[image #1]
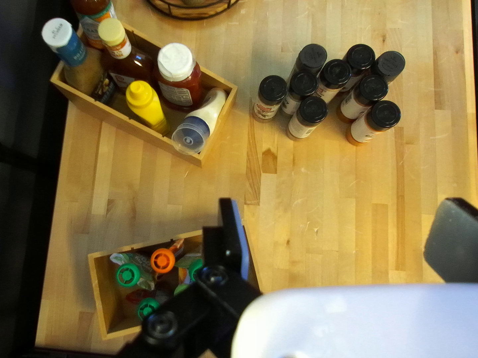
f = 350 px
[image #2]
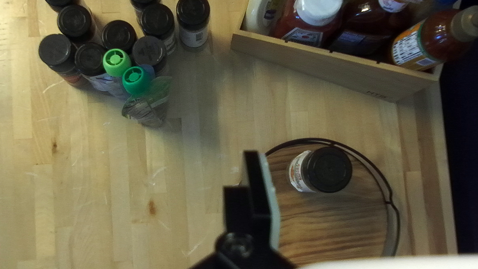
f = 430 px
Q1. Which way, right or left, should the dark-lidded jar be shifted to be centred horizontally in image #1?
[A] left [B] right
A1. [A]

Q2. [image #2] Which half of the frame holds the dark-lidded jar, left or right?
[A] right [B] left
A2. [B]

